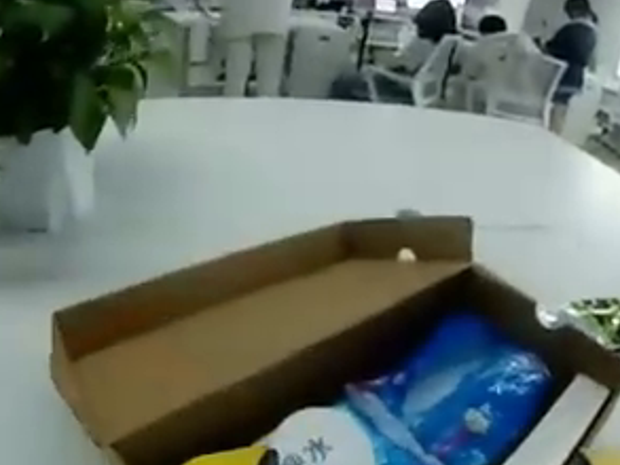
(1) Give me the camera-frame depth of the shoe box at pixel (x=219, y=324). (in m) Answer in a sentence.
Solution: The camera is separated from the shoe box at pixel (x=219, y=324) by 0.330m.
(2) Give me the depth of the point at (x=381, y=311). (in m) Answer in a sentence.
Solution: The camera is separated from the point at (x=381, y=311) by 0.284m.
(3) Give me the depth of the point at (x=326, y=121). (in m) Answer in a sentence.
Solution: The camera is separated from the point at (x=326, y=121) by 0.926m.
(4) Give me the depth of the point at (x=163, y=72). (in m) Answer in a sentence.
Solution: The camera is separated from the point at (x=163, y=72) by 0.531m.
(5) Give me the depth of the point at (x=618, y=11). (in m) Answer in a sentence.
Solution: The camera is separated from the point at (x=618, y=11) by 4.442m.
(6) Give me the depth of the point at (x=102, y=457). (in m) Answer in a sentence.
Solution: The camera is separated from the point at (x=102, y=457) by 0.260m.
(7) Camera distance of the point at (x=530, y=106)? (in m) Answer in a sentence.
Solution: Relative to the camera, the point at (x=530, y=106) sits at a depth of 2.837m.
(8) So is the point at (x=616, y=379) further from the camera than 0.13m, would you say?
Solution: yes
